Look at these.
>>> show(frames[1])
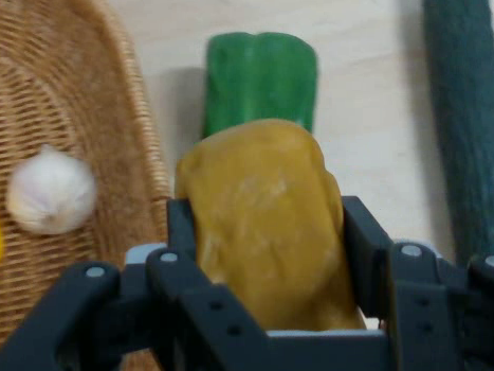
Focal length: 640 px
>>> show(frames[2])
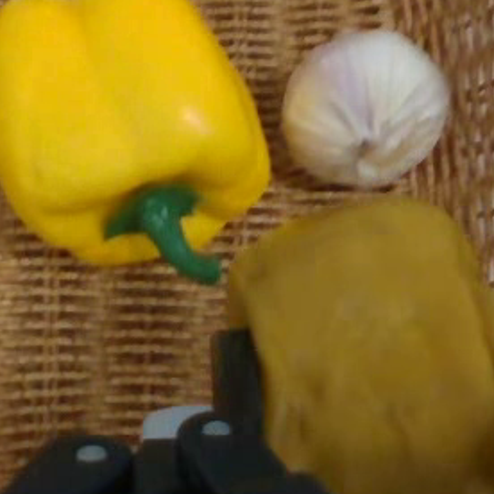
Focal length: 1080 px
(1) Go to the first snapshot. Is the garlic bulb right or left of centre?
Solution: left
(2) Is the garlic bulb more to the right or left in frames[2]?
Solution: right
